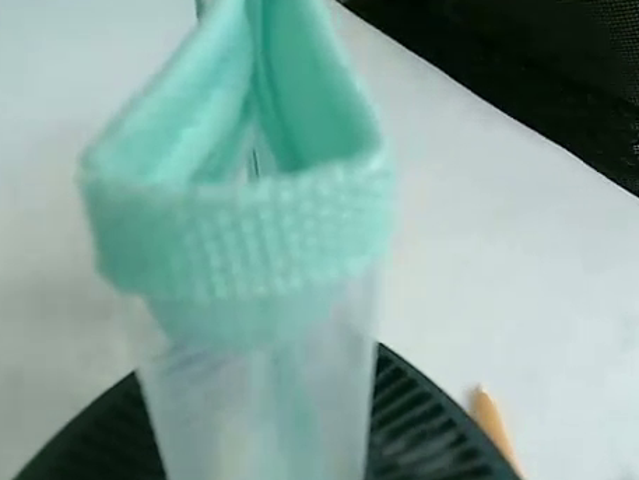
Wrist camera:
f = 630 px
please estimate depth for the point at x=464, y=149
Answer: 17.5 in.
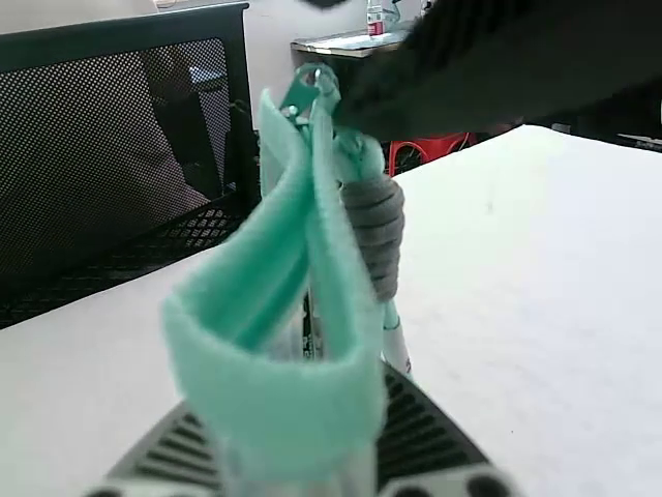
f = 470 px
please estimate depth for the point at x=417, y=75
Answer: 2.6 in.
